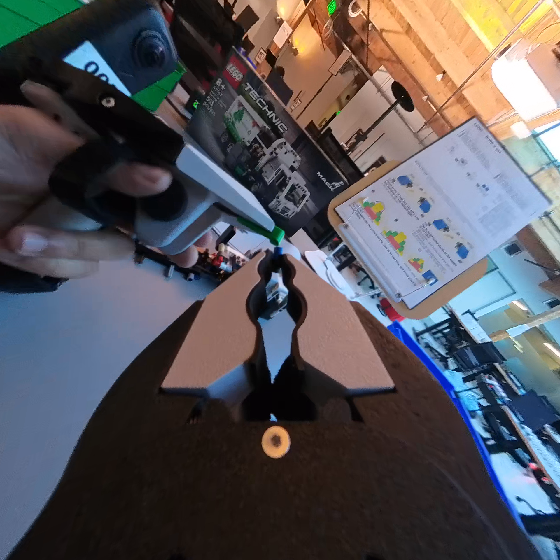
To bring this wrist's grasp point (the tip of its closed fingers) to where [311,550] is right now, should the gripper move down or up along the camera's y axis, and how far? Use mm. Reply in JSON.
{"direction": "down", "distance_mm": 58}

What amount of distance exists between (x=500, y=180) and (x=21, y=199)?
82.0cm

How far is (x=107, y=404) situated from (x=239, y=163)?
587 millimetres

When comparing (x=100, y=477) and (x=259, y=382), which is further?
(x=259, y=382)

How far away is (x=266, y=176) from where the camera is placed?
56.0cm

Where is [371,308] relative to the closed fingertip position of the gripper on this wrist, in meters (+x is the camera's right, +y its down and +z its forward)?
(1.375, 0.442, 3.378)

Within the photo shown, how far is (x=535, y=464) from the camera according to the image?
2.29 m

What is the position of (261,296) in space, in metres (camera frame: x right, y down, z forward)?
(-0.008, 0.007, 0.103)

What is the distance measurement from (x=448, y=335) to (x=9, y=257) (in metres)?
6.06

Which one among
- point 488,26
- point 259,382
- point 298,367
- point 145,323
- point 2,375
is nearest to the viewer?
point 298,367

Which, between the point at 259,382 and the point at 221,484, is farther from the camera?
the point at 259,382

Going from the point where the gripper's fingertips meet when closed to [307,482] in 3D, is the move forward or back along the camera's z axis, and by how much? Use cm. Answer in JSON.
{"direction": "back", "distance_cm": 10.8}

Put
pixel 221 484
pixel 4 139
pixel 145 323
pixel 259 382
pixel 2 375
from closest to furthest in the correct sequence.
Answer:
1. pixel 221 484
2. pixel 4 139
3. pixel 2 375
4. pixel 145 323
5. pixel 259 382

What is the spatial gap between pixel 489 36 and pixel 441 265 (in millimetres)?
4698

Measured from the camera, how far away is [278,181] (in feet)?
1.84

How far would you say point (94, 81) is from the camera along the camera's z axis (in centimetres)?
11.2

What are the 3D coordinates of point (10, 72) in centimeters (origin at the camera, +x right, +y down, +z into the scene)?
(-14.5, -11.2, 12.6)

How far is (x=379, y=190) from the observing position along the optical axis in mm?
555

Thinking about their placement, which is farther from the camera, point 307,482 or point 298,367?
point 298,367

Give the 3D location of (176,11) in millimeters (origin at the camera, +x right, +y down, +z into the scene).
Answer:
(-565, -1460, 1278)

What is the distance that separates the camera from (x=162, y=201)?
13.2 centimetres

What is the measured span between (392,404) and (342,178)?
55.2cm

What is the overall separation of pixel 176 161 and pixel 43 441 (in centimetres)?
17.8

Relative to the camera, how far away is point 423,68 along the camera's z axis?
194.87 inches

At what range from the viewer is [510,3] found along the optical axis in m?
2.87

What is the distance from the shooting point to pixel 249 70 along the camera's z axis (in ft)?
1.55

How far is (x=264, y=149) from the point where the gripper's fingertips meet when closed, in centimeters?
47.5
